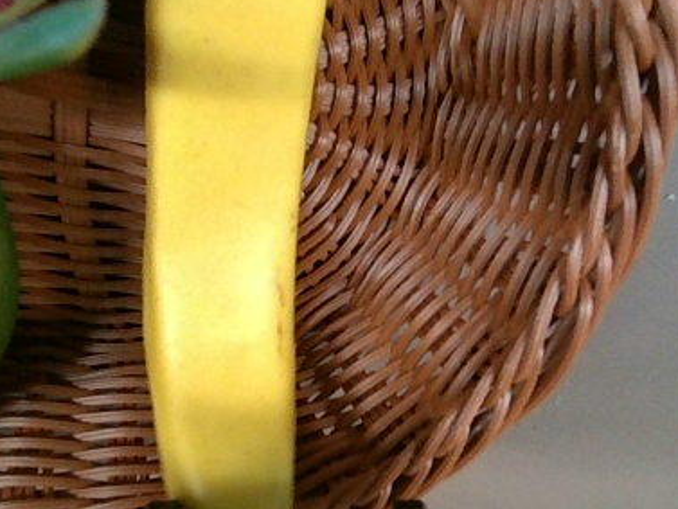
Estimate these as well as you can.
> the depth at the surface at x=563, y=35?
13.8 cm
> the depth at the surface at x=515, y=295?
15.2 cm
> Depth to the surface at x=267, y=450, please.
14.9 cm
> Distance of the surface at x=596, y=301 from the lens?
14.4 cm
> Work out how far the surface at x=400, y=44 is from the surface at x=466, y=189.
4.0 cm
